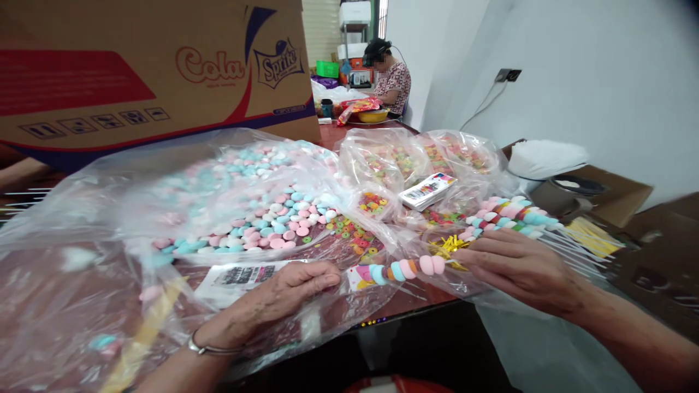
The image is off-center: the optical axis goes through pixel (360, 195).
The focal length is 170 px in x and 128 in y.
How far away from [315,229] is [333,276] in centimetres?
17.6

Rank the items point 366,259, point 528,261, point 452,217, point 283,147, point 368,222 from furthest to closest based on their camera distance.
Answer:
point 283,147
point 452,217
point 368,222
point 366,259
point 528,261

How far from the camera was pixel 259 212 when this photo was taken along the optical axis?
36.9 cm

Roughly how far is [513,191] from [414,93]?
2.40 metres

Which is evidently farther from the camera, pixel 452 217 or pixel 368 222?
pixel 452 217

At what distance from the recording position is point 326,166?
47.6cm

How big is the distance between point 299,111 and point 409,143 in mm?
463

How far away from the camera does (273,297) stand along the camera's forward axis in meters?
0.19

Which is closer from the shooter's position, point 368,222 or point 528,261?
point 528,261

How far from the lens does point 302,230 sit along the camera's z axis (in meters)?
0.37

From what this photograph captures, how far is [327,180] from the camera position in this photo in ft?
1.40

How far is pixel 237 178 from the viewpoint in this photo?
1.436 feet

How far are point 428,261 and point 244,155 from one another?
54.0 cm

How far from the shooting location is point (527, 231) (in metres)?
0.31

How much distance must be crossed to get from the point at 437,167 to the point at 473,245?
37.9cm

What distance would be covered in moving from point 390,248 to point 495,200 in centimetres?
27.2

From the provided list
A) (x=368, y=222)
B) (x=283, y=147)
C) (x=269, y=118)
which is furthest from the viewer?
(x=269, y=118)

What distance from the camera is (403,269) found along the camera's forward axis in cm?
20.3

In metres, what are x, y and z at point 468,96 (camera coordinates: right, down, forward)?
(0.866, -1.055, 1.378)

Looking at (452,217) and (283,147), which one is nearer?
(452,217)

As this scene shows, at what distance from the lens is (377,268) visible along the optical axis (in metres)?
0.21

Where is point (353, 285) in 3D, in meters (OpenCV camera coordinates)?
(-0.008, 0.145, 0.209)

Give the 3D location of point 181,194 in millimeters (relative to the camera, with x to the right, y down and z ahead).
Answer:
(-401, -2, 384)
